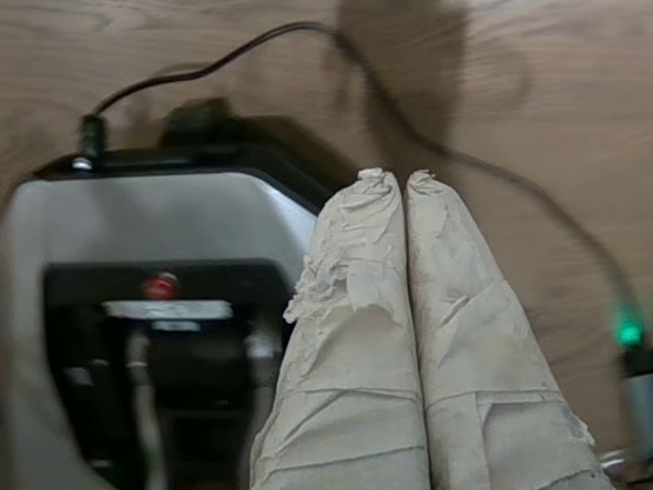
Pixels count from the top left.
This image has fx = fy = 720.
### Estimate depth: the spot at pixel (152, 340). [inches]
30.0

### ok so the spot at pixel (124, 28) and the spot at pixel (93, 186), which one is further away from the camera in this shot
spot at pixel (124, 28)

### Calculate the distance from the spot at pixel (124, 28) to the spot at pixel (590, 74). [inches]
21.2

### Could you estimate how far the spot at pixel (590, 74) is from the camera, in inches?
30.1

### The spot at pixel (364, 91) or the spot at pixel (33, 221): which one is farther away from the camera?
spot at pixel (364, 91)

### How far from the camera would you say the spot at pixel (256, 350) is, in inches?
28.8

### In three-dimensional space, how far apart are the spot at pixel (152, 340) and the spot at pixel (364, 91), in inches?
14.4

